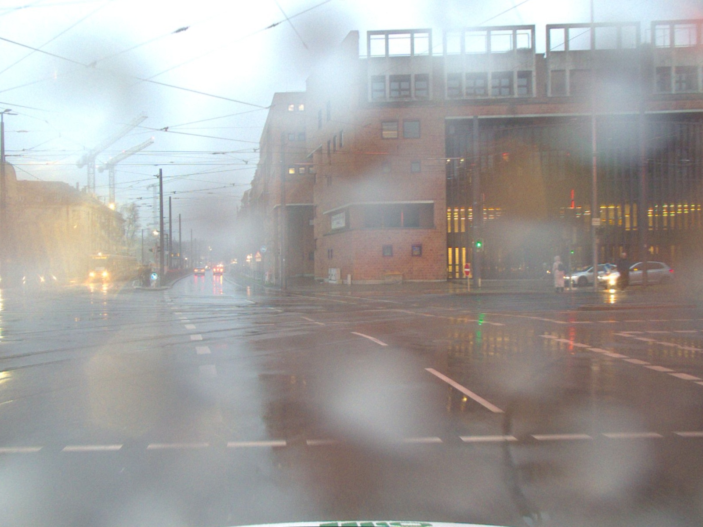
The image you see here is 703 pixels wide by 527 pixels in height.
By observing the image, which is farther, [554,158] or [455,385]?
[554,158]

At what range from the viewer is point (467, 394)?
8.62 m

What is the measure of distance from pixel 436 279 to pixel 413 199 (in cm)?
655

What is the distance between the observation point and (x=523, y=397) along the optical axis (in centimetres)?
857

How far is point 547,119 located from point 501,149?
18.9 ft

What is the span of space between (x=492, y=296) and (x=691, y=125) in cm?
3256

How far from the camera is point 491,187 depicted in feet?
189

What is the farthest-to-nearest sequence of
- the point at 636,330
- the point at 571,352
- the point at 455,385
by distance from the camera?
the point at 636,330 → the point at 571,352 → the point at 455,385

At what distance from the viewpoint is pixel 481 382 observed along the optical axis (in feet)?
30.9

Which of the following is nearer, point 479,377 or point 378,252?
point 479,377

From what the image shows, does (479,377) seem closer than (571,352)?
Yes

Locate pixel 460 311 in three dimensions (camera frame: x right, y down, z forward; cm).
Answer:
(352, 147, 2291)

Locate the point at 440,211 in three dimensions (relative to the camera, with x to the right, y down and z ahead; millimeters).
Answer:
(7400, -4122, 58772)

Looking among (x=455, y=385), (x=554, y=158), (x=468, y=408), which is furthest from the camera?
(x=554, y=158)

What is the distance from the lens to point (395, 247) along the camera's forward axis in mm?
58986

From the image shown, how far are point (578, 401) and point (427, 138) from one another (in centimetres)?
5206

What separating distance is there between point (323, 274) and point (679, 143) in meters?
35.2

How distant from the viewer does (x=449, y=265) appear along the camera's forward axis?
195 ft

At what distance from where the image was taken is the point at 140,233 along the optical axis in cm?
4913

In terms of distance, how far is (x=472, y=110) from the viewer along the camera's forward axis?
58.6 metres

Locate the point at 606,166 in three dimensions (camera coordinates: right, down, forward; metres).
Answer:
(12.13, -4.39, 34.01)

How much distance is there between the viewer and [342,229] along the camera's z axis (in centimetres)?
7304

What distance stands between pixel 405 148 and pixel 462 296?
2801 cm
